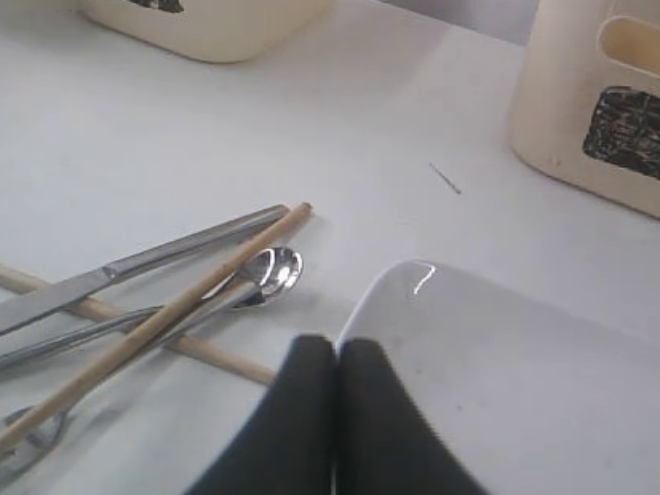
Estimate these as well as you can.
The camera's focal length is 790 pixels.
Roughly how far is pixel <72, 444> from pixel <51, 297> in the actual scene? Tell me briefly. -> I'd say 3.0 inches.
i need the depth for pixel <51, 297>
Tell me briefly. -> Close to 14.1 inches.
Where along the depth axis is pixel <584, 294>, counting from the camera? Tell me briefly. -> Looks like 16.8 inches.
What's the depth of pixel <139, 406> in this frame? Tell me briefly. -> Depth: 12.9 inches.
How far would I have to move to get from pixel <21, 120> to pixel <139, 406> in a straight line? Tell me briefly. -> Close to 9.2 inches.
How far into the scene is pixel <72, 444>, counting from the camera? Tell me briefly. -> Roughly 12.1 inches from the viewpoint.
